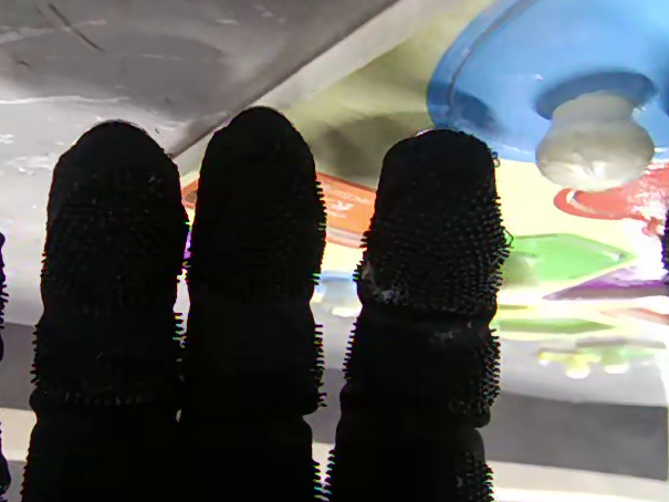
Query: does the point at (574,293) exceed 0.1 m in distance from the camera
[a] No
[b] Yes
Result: b
